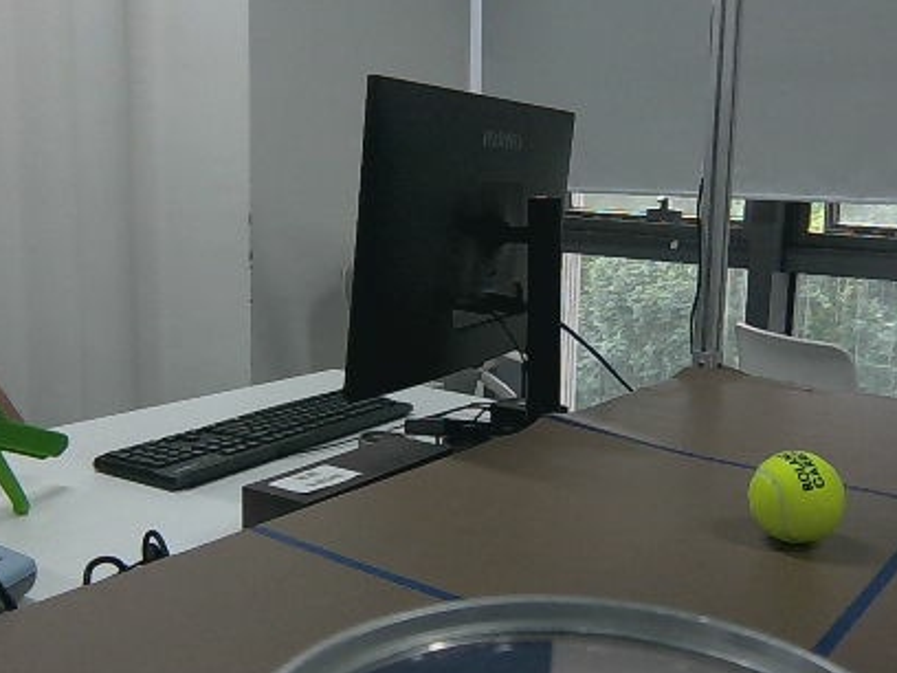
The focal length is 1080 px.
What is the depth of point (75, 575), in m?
0.927
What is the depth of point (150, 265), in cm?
266.0
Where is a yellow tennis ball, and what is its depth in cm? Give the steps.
Pixel: (796, 491)
Edge pixels: (748, 497), (845, 497)
Span in the image = 845 - 748 = 97 px
True span ≈ 7.0 cm
Distance from the camera = focal length * true span / span in the image = 1080 * 7.0 / 97 = 77.9 cm
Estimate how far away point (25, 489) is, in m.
1.154
